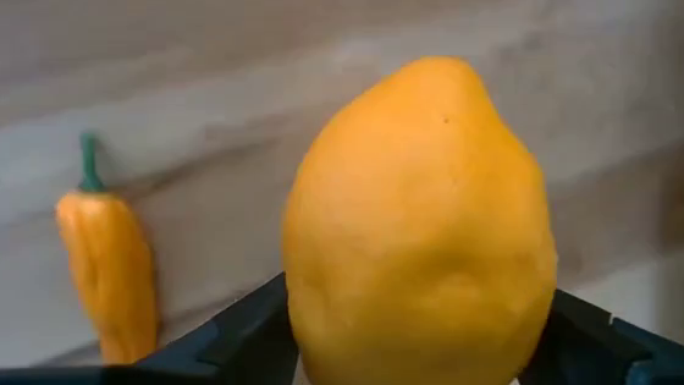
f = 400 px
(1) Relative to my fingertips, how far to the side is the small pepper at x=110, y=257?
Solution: Left by 70 mm.
